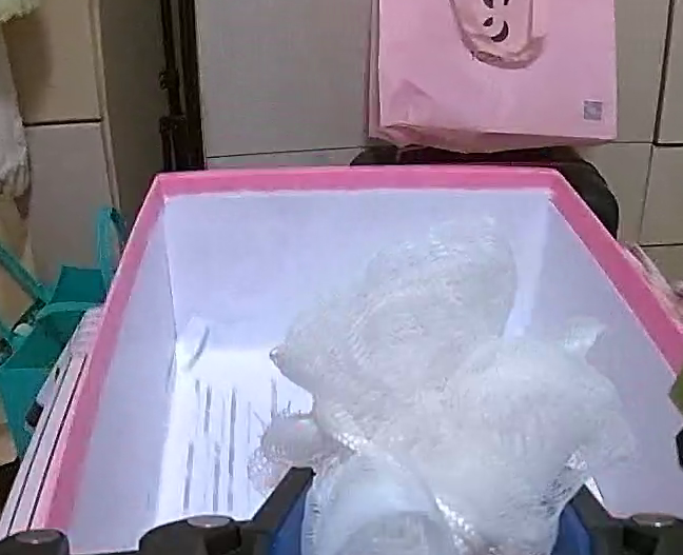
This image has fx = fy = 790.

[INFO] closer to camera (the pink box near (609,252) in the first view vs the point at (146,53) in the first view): The pink box near (609,252) in the first view
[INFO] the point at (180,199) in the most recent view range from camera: 387mm
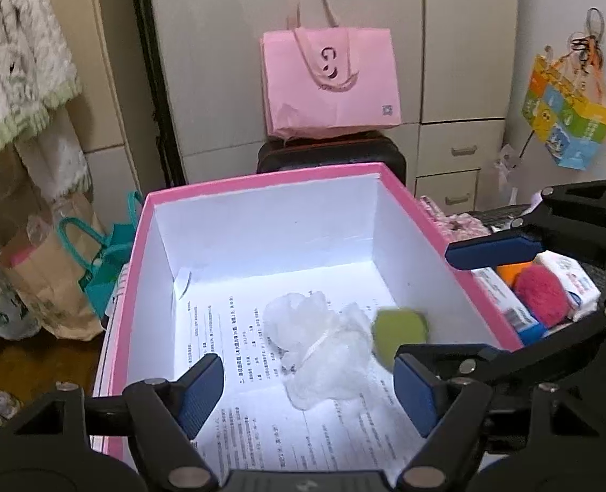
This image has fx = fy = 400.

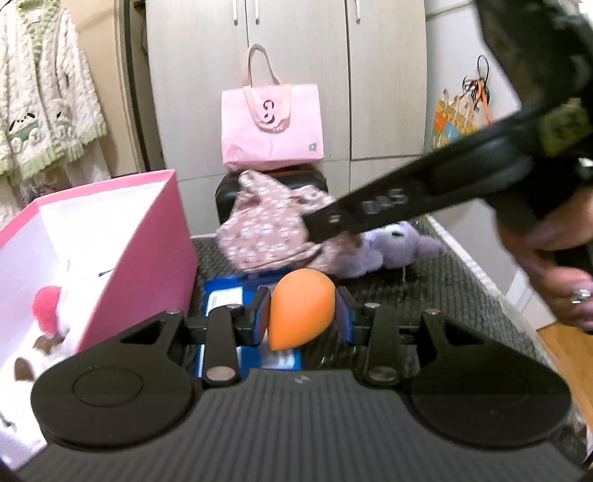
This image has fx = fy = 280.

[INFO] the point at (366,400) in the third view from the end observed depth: 130mm
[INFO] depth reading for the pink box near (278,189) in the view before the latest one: 338mm
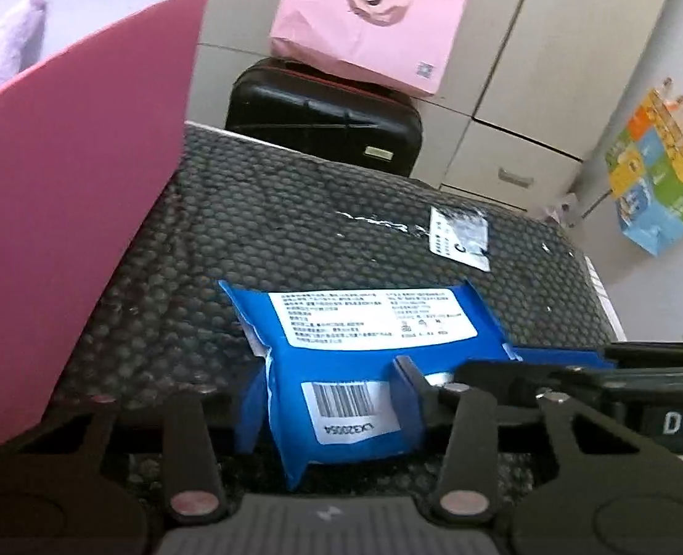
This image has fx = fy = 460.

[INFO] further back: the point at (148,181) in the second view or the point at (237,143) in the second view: The point at (148,181) in the second view
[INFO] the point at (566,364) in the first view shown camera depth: 135mm
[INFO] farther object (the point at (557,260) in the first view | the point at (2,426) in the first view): The point at (2,426) in the first view
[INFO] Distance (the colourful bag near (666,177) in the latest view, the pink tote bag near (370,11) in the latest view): 586mm
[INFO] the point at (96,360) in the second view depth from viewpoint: 1064mm
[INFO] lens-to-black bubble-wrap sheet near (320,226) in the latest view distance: 250mm
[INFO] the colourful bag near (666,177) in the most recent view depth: 620mm
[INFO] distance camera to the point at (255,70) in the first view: 1078mm
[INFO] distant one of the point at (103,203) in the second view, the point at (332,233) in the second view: The point at (103,203) in the second view
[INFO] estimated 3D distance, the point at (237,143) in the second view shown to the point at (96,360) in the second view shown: 769mm
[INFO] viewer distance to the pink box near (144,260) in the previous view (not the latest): 154mm
